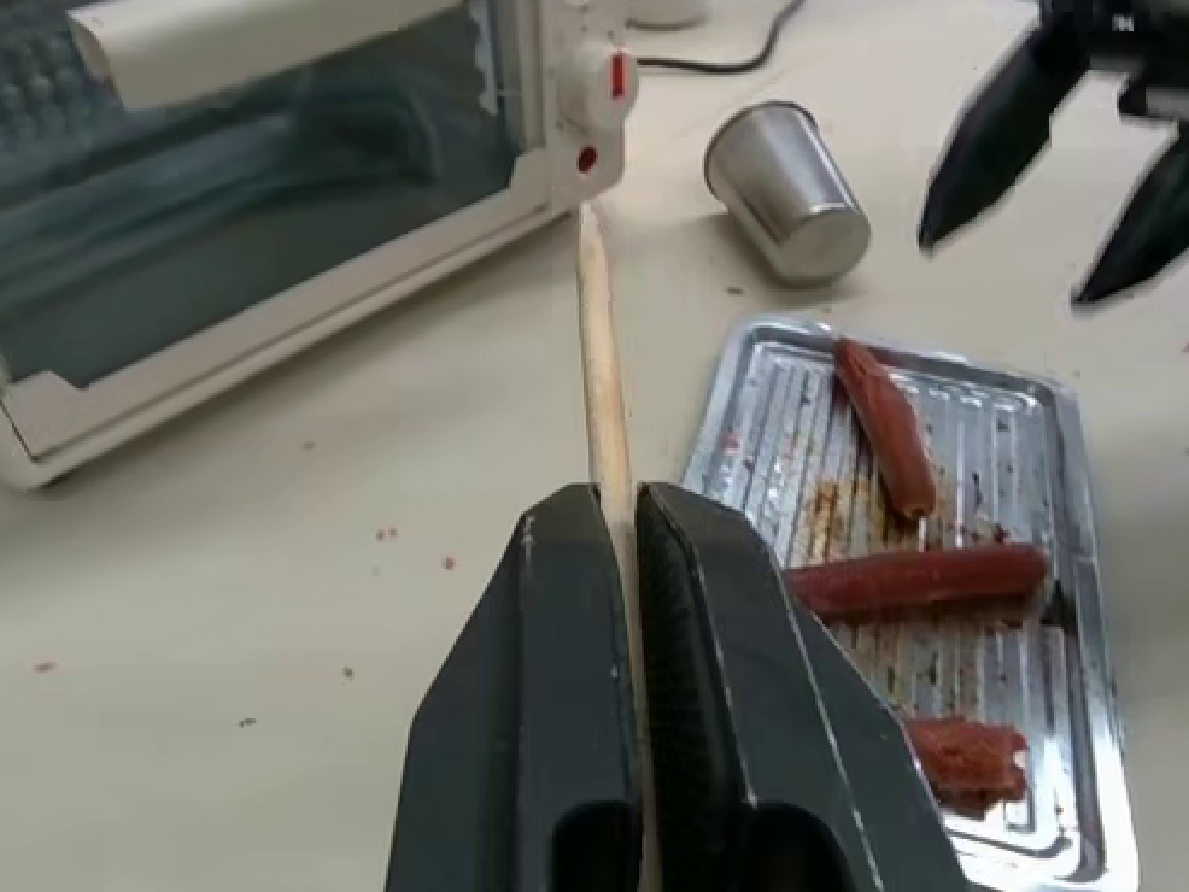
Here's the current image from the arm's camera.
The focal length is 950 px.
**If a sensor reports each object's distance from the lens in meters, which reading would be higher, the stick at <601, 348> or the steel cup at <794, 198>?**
the steel cup

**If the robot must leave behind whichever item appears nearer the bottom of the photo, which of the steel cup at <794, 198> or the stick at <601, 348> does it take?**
the steel cup

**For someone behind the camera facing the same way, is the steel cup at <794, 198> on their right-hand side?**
yes

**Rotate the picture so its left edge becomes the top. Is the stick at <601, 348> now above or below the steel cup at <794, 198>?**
above

